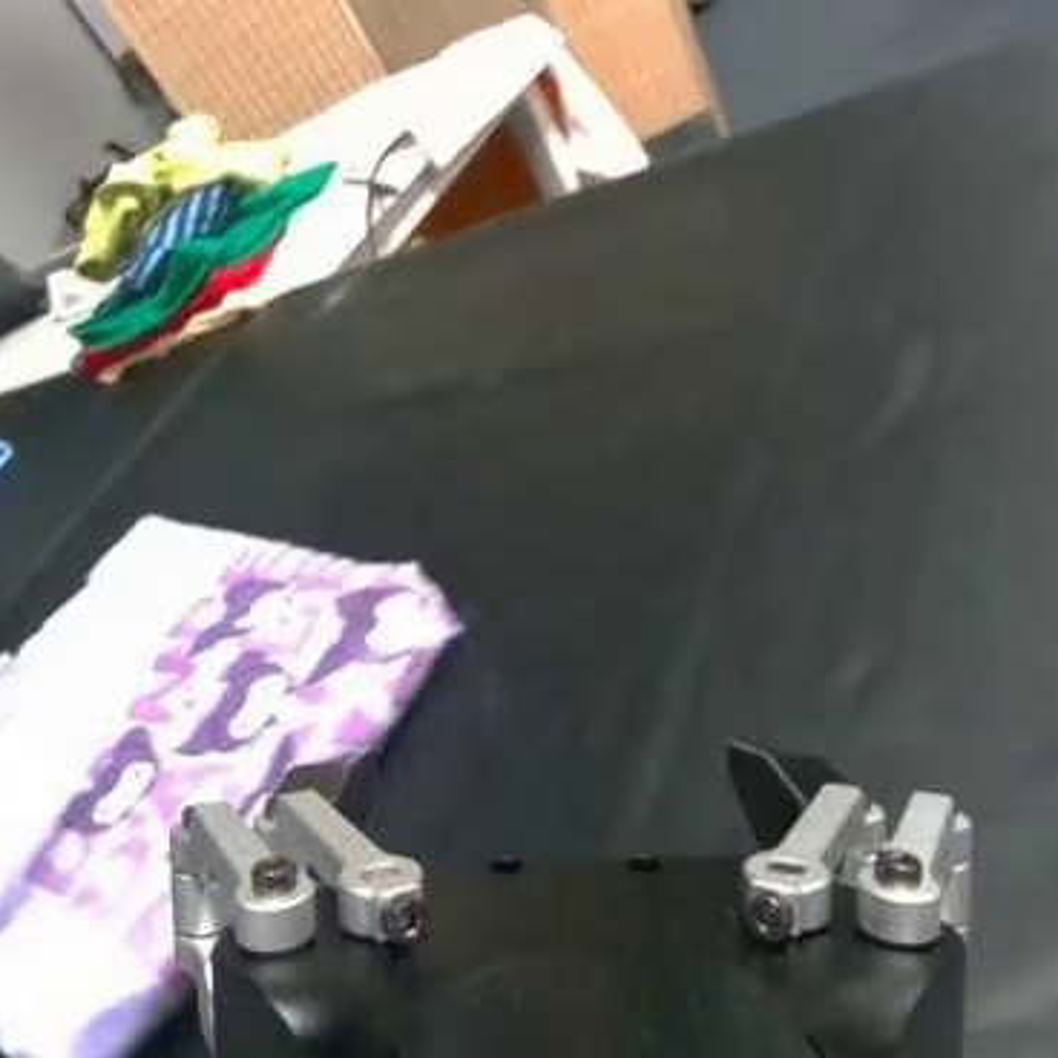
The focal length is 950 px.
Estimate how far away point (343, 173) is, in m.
1.021
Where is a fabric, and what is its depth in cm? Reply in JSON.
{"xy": [136, 314], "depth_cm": 89.4}
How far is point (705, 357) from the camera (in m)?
0.415
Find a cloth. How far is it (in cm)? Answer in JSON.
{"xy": [225, 665], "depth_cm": 36.8}
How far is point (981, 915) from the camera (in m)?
0.204
